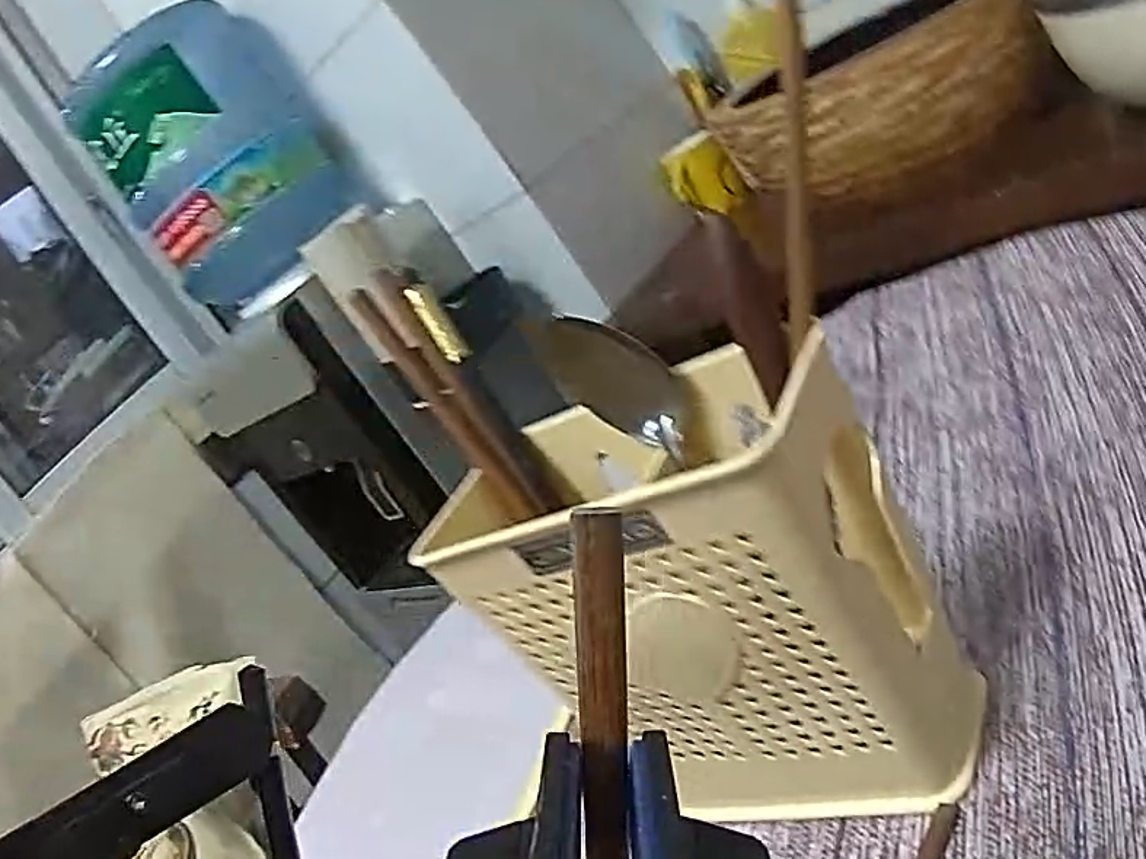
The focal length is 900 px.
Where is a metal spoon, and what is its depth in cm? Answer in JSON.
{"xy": [602, 371], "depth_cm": 28.7}
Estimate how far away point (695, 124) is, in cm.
123.4
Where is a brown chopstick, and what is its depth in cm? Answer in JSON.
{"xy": [602, 674], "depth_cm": 12.5}
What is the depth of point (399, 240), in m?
1.075
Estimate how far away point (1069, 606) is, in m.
0.307
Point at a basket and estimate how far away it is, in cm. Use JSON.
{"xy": [804, 680], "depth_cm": 26.2}
